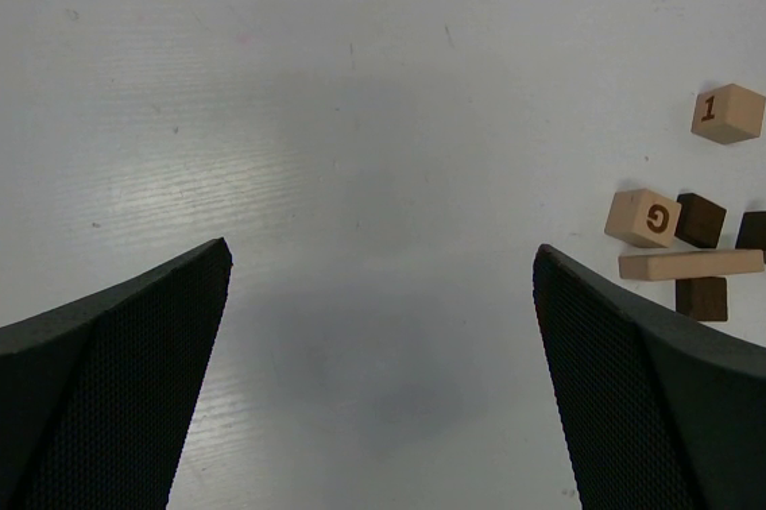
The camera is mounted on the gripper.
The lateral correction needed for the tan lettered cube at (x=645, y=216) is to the right.
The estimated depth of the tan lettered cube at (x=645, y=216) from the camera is 32.3 cm.
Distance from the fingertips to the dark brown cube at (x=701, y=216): 28.8 cm.
